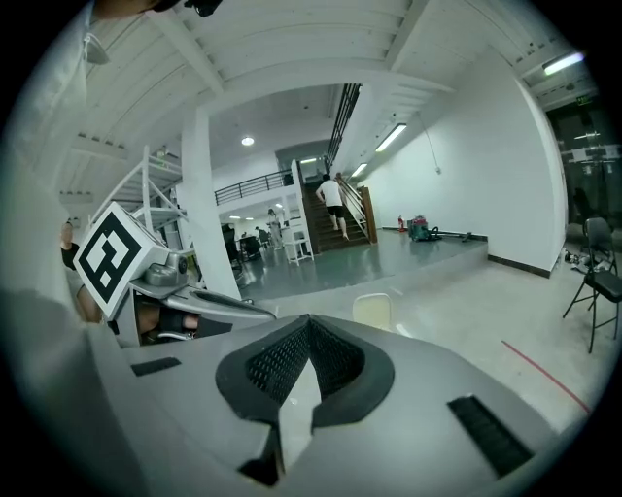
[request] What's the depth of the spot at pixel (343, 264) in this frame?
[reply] 2.15 m
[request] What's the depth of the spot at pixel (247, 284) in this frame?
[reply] 2.03 m
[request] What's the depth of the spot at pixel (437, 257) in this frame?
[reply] 1.52 m
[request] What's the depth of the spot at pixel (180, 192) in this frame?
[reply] 5.13 m
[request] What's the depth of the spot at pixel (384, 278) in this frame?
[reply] 1.43 m
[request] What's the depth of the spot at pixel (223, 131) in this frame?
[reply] 4.80 m
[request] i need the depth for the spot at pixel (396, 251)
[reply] 2.17 m
